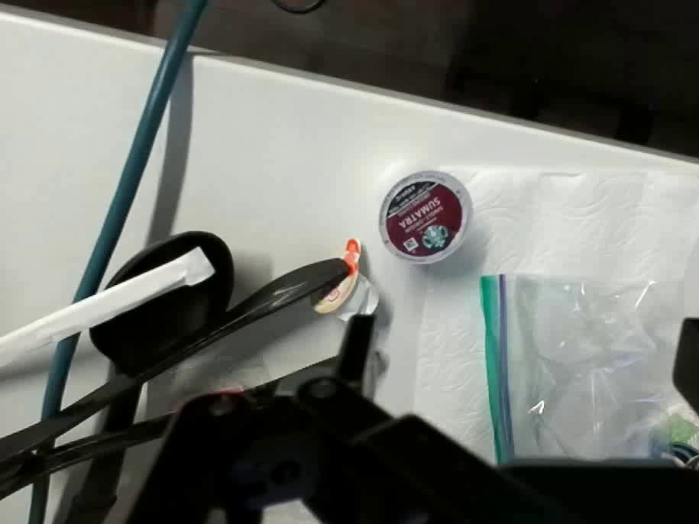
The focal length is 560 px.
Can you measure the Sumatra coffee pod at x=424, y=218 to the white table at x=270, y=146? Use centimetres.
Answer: It comes to 8.9cm.
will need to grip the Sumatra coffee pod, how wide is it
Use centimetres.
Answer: I'd say 4.7cm.
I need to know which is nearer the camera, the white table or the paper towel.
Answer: Pretty sure it's the white table.
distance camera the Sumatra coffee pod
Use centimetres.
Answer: The camera is 29.5cm from the Sumatra coffee pod.
